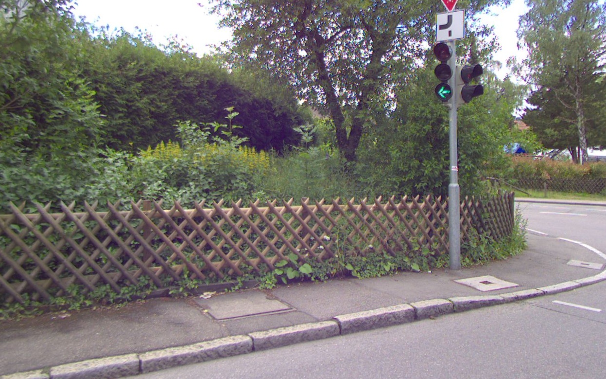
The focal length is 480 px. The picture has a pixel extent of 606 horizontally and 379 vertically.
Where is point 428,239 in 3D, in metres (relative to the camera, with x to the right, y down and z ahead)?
(1.90, 0.73, 7.41)

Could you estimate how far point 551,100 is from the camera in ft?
133

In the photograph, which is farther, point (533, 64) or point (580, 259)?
point (533, 64)

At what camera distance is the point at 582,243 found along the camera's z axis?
10671 mm

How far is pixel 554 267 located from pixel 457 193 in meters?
1.87

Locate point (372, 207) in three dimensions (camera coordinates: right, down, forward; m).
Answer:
(1.05, 0.26, 7.36)

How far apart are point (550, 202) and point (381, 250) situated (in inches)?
699

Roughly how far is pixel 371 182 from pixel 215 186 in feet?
11.0

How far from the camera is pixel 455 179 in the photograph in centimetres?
799

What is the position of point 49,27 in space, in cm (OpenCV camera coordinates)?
(-329, -202, 600)

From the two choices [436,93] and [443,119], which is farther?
[443,119]

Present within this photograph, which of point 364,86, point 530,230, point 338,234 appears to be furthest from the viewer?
point 530,230

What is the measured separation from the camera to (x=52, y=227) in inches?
183

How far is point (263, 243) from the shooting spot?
6.10 meters

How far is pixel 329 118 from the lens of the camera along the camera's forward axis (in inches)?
383

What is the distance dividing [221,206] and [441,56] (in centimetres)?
388

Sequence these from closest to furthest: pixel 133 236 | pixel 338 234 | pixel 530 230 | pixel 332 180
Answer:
pixel 133 236 < pixel 338 234 < pixel 332 180 < pixel 530 230

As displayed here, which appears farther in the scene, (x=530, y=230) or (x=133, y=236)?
(x=530, y=230)

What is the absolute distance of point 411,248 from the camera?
728 cm

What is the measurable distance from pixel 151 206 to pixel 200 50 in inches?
212

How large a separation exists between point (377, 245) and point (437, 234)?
1292mm

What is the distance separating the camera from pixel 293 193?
6.87m

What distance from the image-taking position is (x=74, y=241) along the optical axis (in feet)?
17.6
